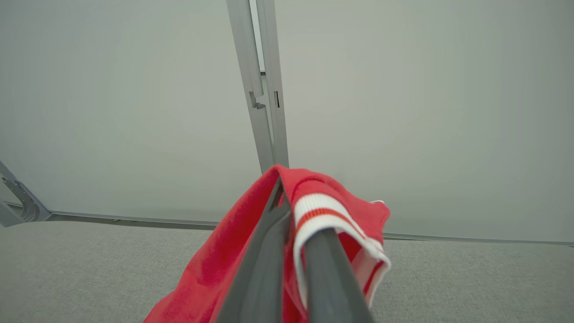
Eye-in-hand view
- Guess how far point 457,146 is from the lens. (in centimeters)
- 46.9 cm
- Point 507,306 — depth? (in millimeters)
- 235 mm
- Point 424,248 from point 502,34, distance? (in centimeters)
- 38.0 cm
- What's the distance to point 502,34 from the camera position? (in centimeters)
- 35.4 cm
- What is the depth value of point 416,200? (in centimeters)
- 55.7 cm
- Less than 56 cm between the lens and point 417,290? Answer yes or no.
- Yes
